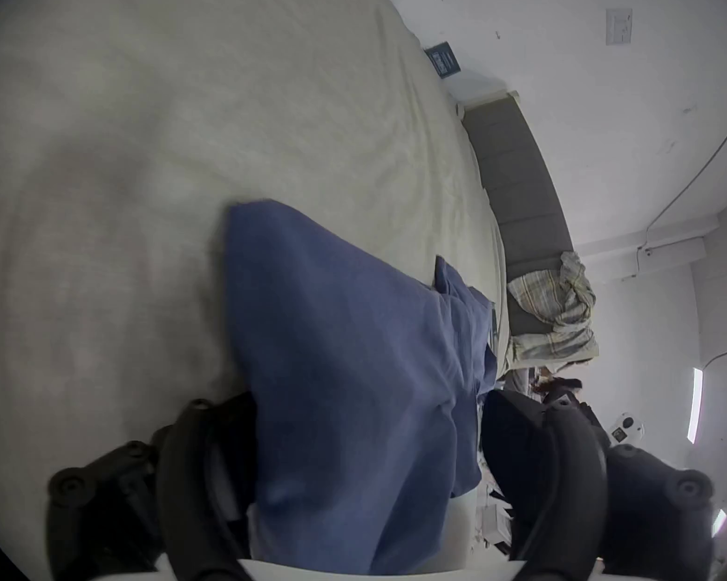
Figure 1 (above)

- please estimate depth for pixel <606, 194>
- 177.1 cm
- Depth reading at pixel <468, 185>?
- 61.6 cm
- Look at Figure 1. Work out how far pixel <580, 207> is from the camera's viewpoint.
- 211.8 cm
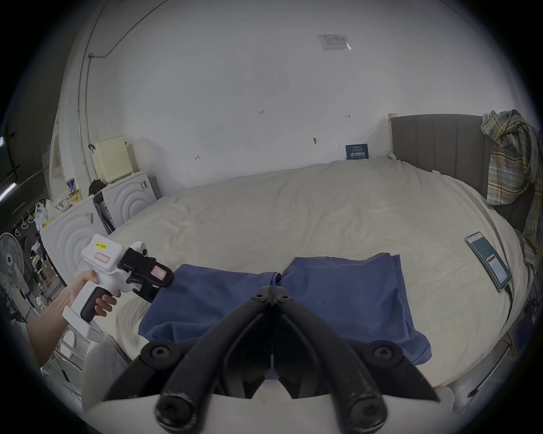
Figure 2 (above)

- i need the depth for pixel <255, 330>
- 6.6 cm
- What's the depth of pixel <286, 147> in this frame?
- 109.8 cm
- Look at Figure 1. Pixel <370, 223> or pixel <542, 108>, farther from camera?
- pixel <542, 108>
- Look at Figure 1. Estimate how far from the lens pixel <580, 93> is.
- 79.7 cm
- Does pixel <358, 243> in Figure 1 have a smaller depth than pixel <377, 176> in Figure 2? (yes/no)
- yes
